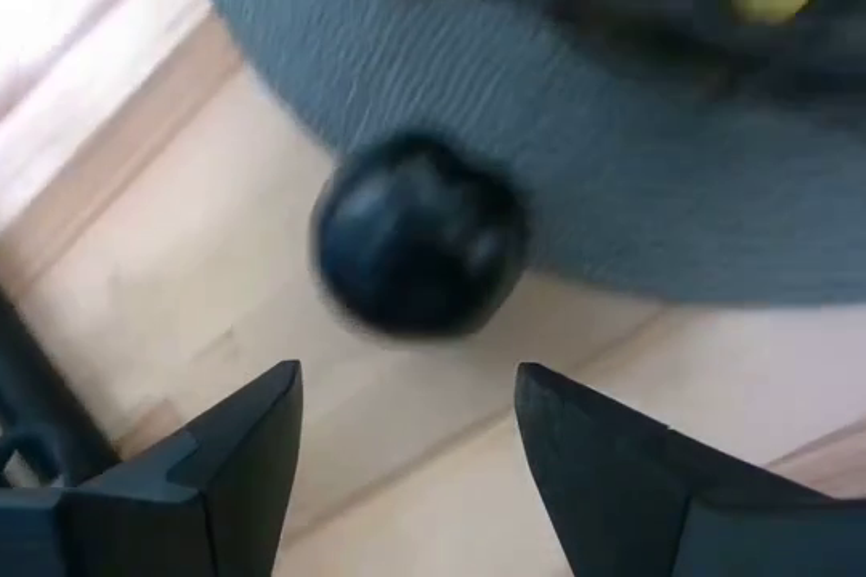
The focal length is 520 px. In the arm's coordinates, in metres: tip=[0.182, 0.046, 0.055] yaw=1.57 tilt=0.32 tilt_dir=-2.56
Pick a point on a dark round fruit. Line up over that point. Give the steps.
Dark round fruit: at (420, 238)
Where the gripper would land: (428, 339)
Error right in the picture ≈ 0.001 m
Error up in the picture ≈ 0.031 m
Picture right, in the arm's axes = (cos(yaw), sin(yaw)) = (cos(1.57), sin(1.57)) = (0.001, 1.000)
Picture up, in the arm's axes = (-sin(yaw), cos(yaw)) = (-1.000, 0.001)
Move = error right × picture right + error up × picture up = 0.001 × (0.001, 1.000) + 0.031 × (-1.000, 0.001) = (-0.031, 0.001) m
Target = tip + move = (0.182, 0.046) + (-0.031, 0.001) = (0.151, 0.047) m
Length of the move = √((-0.031)² + 0.001²) = 0.031 m
Already lined up (within 0.02 m)? 0.031 ≥ 0.02, so no
